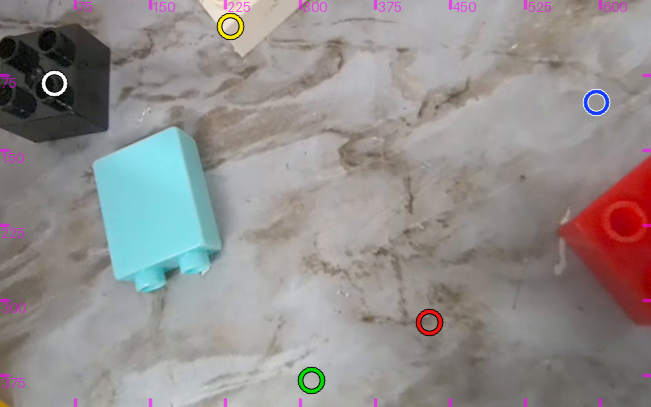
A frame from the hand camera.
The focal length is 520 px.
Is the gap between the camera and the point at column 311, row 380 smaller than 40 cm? yes
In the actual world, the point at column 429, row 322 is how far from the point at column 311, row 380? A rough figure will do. roughly 4 cm
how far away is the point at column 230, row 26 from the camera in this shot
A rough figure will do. roughly 17 cm
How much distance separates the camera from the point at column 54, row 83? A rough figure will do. roughly 17 cm
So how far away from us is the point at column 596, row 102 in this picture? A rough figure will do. roughly 16 cm
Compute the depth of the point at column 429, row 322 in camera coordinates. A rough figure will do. roughly 16 cm
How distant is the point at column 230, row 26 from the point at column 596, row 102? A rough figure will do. roughly 12 cm
